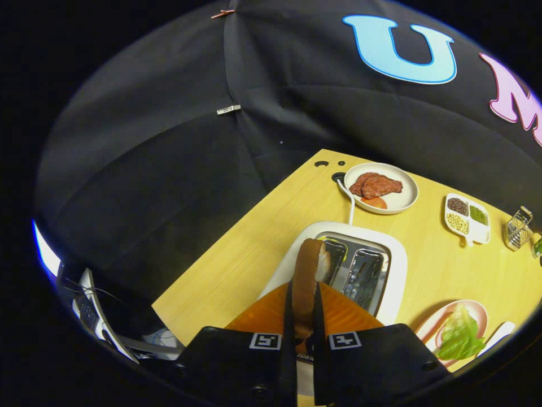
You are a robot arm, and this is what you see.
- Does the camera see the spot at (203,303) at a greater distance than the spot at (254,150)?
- No
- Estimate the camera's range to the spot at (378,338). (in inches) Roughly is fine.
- 2 inches
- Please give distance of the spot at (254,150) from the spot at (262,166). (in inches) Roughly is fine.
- 4 inches
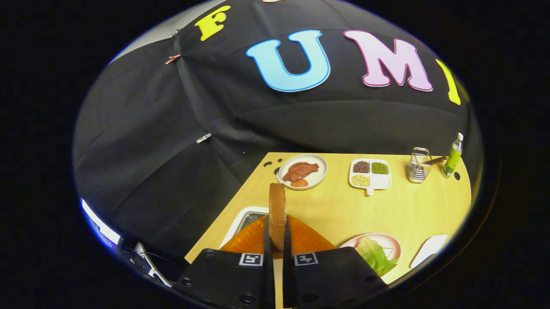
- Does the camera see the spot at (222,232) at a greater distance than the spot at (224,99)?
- No
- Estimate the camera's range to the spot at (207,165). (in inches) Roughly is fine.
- 32 inches
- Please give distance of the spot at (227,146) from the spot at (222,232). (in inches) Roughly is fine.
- 25 inches
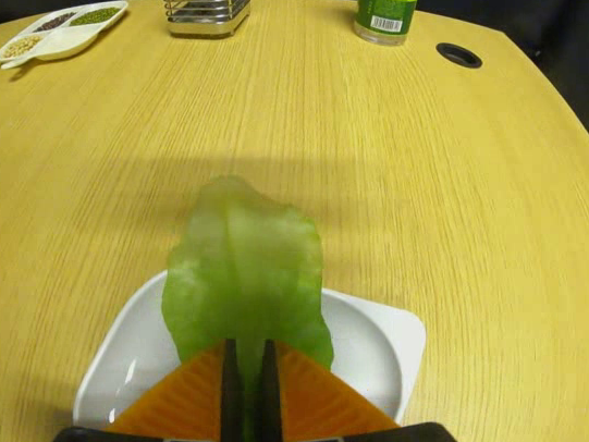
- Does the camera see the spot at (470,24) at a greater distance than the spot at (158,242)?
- Yes
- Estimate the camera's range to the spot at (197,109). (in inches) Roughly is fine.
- 10 inches
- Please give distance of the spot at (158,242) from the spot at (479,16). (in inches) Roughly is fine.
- 28 inches
